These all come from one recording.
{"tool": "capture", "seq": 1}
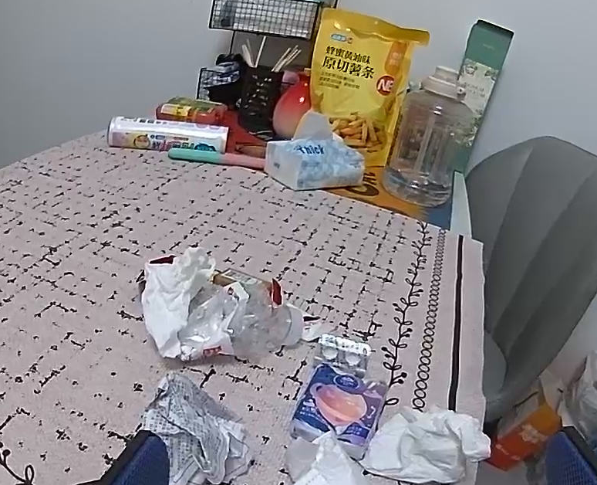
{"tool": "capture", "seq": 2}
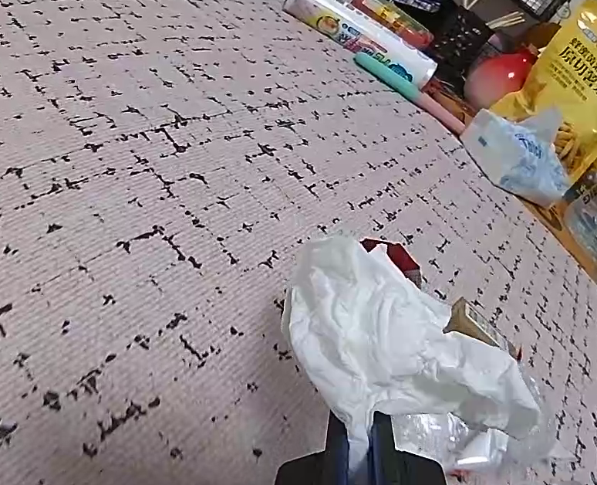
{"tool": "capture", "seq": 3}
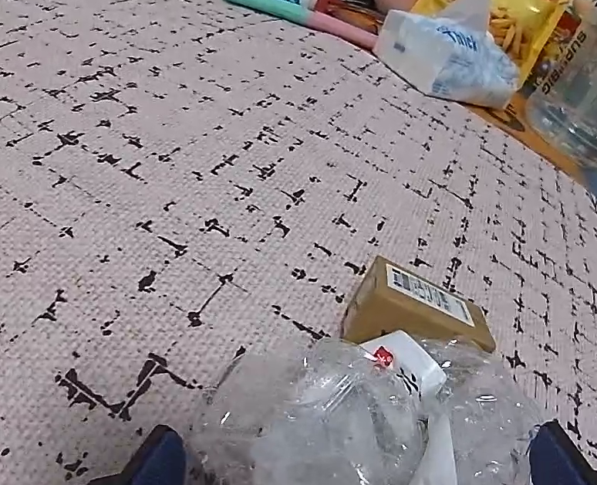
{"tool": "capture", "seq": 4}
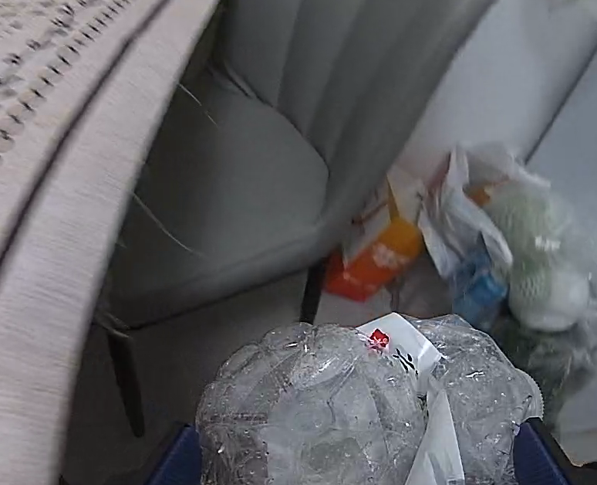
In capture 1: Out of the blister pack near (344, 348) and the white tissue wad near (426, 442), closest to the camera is the white tissue wad.
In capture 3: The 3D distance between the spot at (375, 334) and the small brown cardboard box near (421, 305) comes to 0.7 inches.
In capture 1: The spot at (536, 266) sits 35.9 inches from the camera.
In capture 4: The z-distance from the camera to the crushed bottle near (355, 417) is 4.5 inches.
